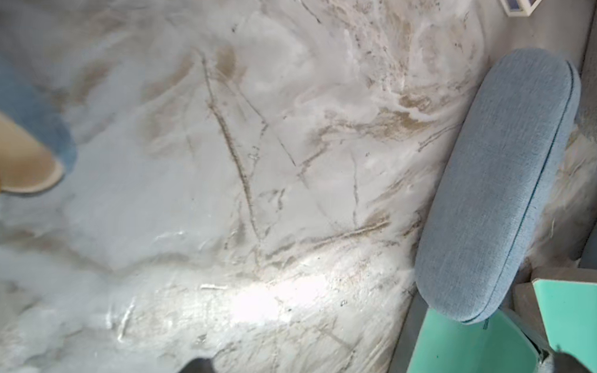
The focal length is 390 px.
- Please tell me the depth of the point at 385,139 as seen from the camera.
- about 0.220 meters
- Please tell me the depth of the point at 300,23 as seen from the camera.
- about 0.184 meters
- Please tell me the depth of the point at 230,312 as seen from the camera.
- about 0.219 meters
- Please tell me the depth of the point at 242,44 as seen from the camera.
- about 0.179 meters
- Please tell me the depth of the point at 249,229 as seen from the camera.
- about 0.209 meters
